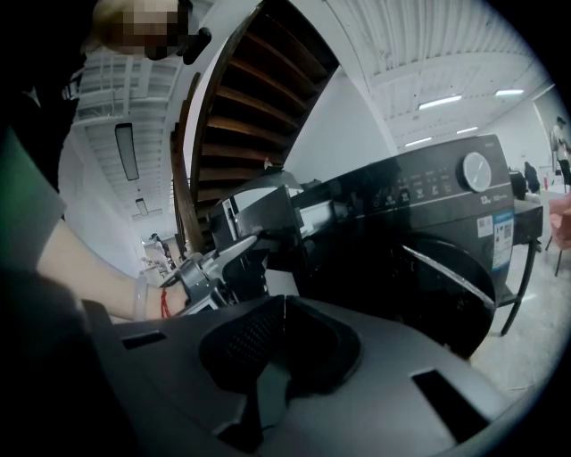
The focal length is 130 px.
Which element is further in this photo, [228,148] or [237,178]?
[237,178]

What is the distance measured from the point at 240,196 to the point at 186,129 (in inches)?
51.39

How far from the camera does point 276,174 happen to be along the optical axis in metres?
0.748

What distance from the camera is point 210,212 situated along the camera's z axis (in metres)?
0.871

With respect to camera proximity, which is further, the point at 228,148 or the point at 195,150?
the point at 228,148

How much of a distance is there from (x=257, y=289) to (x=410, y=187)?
30.5 cm

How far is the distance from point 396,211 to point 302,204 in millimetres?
211

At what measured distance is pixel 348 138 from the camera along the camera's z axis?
1451 millimetres

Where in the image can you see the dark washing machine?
[428,241]

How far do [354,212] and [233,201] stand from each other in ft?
2.187

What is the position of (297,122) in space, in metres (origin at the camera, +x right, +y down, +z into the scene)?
(0.131, -1.484, 1.633)

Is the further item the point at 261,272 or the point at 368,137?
the point at 368,137

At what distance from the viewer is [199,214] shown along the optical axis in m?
1.563

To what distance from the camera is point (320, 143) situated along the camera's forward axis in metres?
1.638

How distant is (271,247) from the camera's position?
232 mm

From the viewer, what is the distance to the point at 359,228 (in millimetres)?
258

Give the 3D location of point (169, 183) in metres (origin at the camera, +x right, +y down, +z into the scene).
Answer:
(-2.868, -1.063, 2.568)

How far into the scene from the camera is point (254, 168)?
71.58 inches
